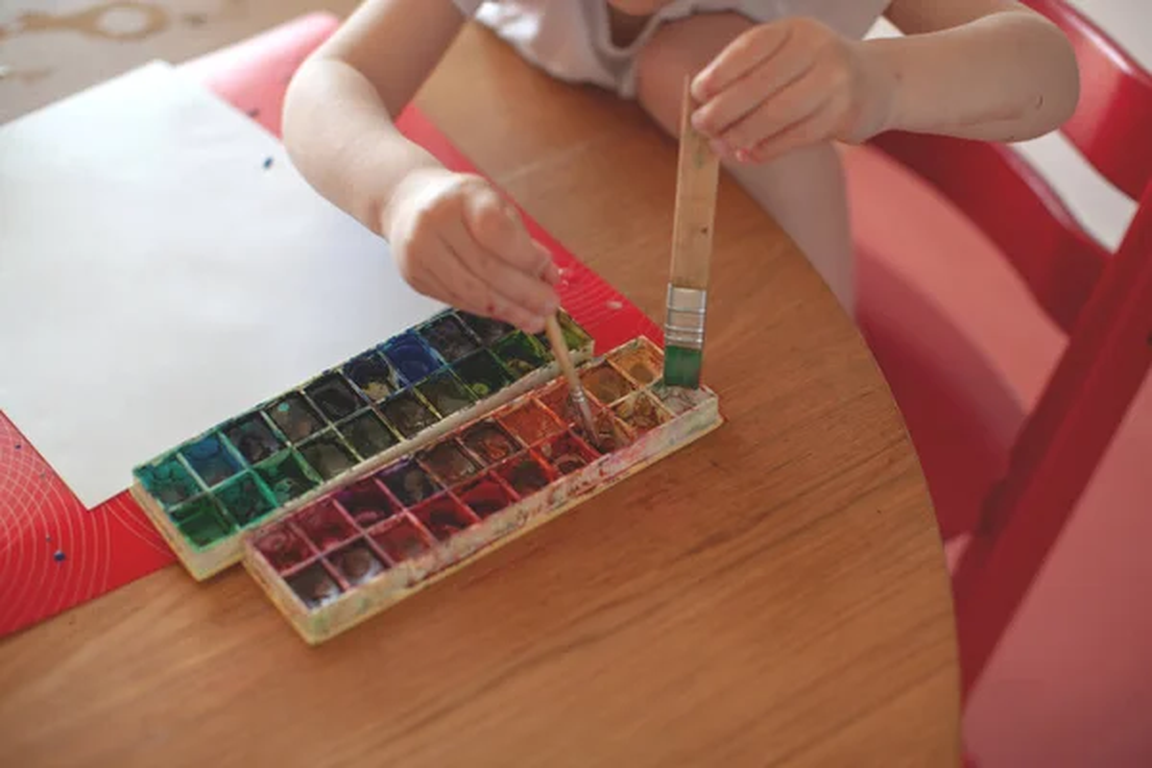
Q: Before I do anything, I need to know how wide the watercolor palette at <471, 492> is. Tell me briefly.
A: About 0.048 m across.
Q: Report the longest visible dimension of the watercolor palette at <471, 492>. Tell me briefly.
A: Around 0.193 m, longest side.
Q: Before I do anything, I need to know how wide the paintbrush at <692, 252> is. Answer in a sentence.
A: It's about 0.016 m across.
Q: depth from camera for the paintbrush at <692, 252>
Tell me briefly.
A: Roughly 0.794 m.
